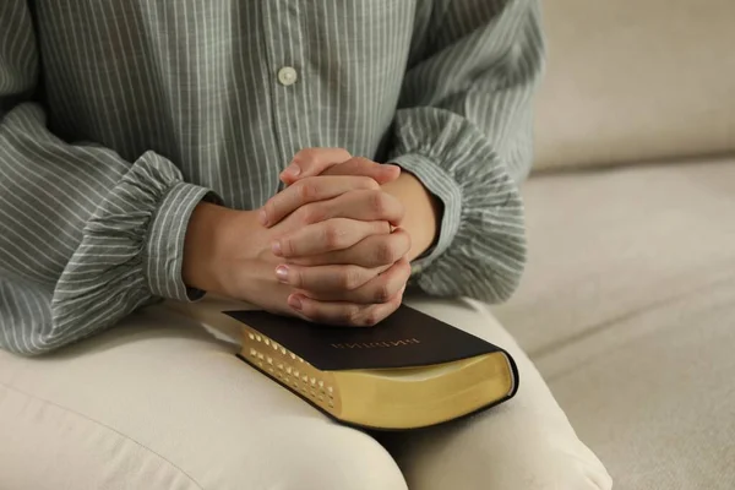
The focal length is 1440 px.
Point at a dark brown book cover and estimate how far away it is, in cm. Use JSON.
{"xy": [371, 342], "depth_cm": 73.1}
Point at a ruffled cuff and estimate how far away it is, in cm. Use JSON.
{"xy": [467, 206], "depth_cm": 84.9}
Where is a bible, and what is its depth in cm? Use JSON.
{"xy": [380, 366], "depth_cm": 69.2}
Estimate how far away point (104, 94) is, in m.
0.806
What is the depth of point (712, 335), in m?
0.943
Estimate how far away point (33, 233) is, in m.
0.762
